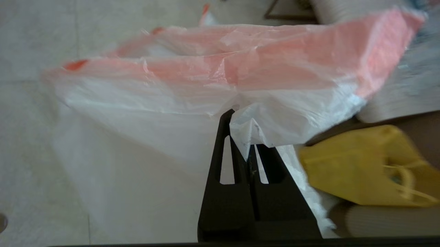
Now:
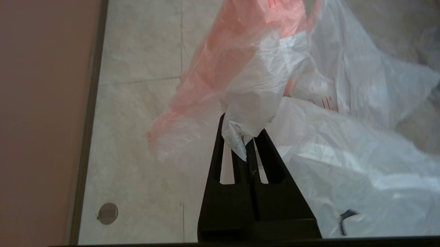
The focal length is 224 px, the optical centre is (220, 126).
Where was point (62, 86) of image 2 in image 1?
out of view
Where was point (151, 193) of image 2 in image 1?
[50, 195]
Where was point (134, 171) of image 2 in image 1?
[27, 176]
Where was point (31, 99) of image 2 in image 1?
out of view
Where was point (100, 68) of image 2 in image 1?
out of view
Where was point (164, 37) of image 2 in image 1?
[56, 36]
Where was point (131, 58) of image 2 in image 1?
[14, 55]
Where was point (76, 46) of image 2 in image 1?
out of view
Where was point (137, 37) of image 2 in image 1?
[20, 32]
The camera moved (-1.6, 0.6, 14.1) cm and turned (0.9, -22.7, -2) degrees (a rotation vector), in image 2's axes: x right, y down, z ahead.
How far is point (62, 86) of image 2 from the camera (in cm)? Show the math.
In image 1: out of view, so can't triangulate
Depth ≈ 65.9 cm
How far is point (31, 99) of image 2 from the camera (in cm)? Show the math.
In image 1: out of view, so can't triangulate
Depth ≈ 55.8 cm
